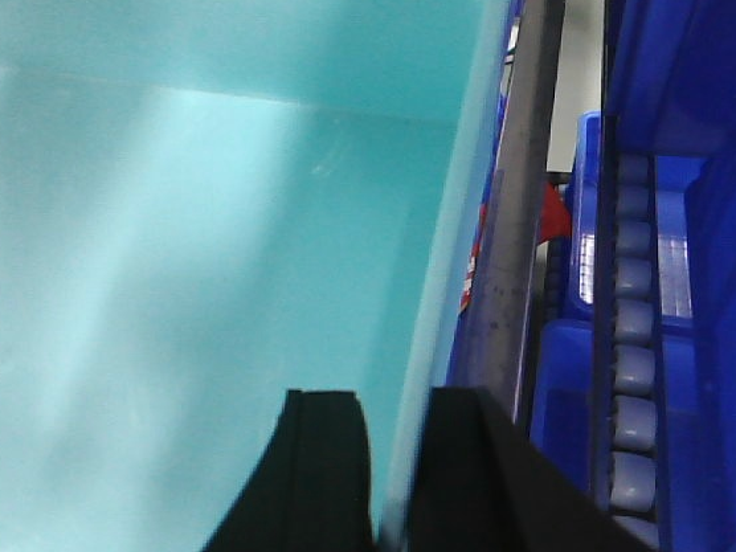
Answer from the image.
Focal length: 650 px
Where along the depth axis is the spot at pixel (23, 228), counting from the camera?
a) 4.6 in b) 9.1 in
b)
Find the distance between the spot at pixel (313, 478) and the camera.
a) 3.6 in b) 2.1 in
a)
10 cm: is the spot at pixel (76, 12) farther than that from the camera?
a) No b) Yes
b)
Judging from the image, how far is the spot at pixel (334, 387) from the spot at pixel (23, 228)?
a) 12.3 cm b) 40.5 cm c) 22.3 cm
a)
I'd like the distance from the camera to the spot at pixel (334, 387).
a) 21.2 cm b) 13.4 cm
a)
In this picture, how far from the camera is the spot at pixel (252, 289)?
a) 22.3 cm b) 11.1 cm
a)
